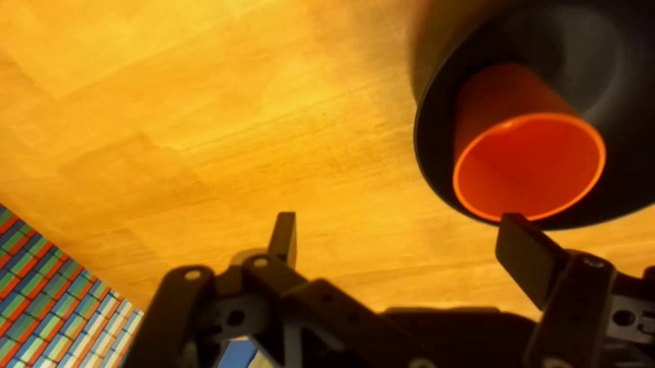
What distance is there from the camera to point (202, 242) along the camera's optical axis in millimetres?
467

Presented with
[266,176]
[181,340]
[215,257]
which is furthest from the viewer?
[215,257]

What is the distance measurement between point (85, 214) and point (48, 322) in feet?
1.590

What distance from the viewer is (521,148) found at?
0.810 feet

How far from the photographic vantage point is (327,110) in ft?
1.006

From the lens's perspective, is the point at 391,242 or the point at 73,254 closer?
the point at 391,242

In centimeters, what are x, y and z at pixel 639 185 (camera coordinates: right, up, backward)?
(20.1, 0.0, -24.3)

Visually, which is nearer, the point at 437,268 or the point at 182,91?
the point at 182,91

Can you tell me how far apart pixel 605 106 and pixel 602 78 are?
2.0cm

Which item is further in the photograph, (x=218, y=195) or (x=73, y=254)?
(x=73, y=254)

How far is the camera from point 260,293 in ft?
0.350

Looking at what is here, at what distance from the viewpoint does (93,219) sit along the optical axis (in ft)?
1.539

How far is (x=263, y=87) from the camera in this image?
0.987 feet

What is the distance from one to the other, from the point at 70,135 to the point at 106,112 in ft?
0.202

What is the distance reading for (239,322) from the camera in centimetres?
11.4

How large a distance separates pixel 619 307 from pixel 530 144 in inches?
5.89

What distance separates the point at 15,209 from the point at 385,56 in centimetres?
50.3

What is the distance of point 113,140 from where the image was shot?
1.211 feet

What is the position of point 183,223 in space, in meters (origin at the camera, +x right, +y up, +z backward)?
(-0.172, -0.045, -0.446)

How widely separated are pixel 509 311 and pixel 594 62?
0.322 meters

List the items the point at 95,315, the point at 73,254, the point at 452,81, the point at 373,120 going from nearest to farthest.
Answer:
the point at 452,81
the point at 373,120
the point at 73,254
the point at 95,315

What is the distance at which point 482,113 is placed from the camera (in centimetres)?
20.9

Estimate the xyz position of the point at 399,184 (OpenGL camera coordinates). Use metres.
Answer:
(0.066, 0.001, -0.350)
